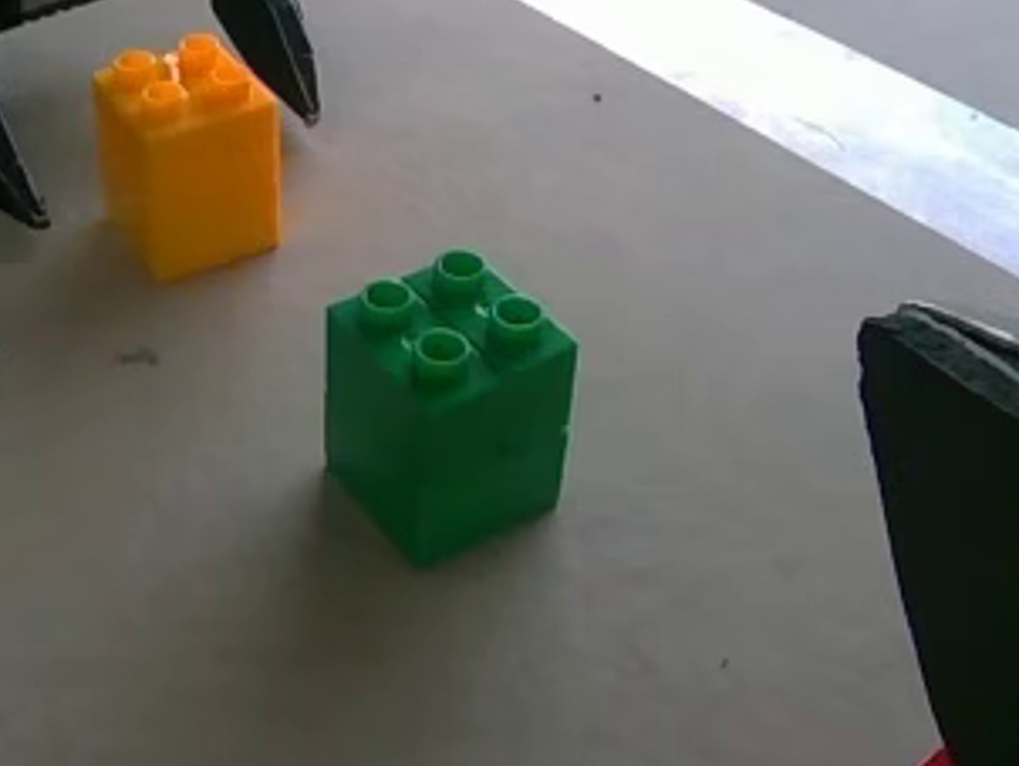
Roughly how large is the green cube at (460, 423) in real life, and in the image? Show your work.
Actual size ≈ 4.6 cm
Endpoints: (394, 280), (509, 528)
Size in the image = √((509 - 394)² + (528 - 280)²) = 273 px
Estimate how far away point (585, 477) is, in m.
0.24
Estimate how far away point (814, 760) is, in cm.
18.9
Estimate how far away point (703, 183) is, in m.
0.31
